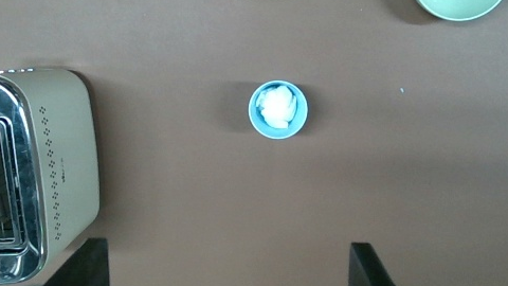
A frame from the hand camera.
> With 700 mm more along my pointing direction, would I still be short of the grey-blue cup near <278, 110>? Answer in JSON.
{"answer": false}
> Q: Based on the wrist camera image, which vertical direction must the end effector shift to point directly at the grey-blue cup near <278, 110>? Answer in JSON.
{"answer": "up"}
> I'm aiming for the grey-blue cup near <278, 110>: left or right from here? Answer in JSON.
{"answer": "right"}
